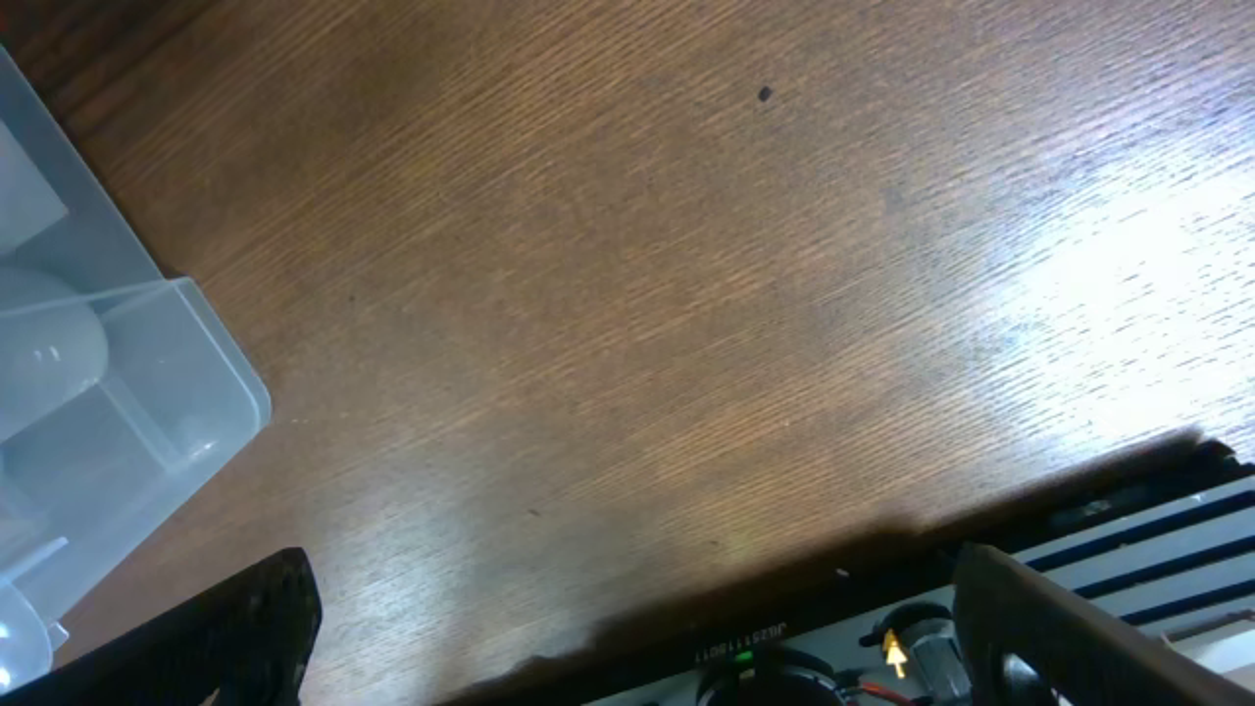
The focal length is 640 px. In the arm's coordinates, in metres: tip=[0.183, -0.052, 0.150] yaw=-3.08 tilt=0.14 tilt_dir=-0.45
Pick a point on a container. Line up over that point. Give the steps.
Container: pixel (132, 391)
Going straight down, the gripper lands at: (675, 294)
Offset right in the image ≈ -0.252 m
Offset up in the image ≈ -0.056 m
Image right, in the arm's axes = (cos(yaw), sin(yaw)) = (cos(-3.08), sin(-3.08)) = (-0.998, -0.062)
Image up, in the arm's axes = (-sin(yaw), cos(yaw)) = (0.062, -0.998)
Move = offset right · image right + offset up · image up = -0.252 · (-0.998, -0.062) + (-0.056) · (0.062, -0.998) = (0.248, 0.072) m
Target = tip + move = (0.183, -0.052) + (0.248, 0.072) = (0.431, 0.020) m
Length of the move = √(0.248² + 0.072²) = 0.258 m
Lined up to begin with (within 0.02 m)? 0.258 ≥ 0.02, so no
